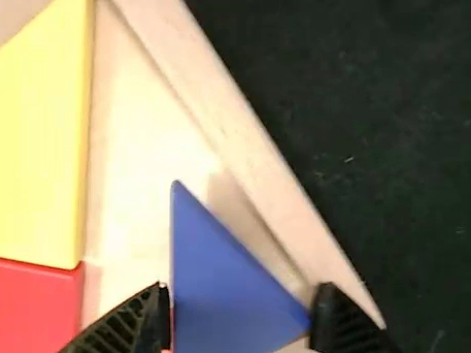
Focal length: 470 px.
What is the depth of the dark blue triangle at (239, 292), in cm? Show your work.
True span ≈ 3.0 cm
Edges: (173, 294), (287, 292)
Span in the image = √((287 − 173)² + (294 − 292)²) = 114 px
Distance from the camera = focal length × true span ÷ span in the image = 470 × 3.0 ÷ 114 = 12.4 cm
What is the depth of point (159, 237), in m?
0.13
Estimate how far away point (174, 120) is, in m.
0.11
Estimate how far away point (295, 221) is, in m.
0.12
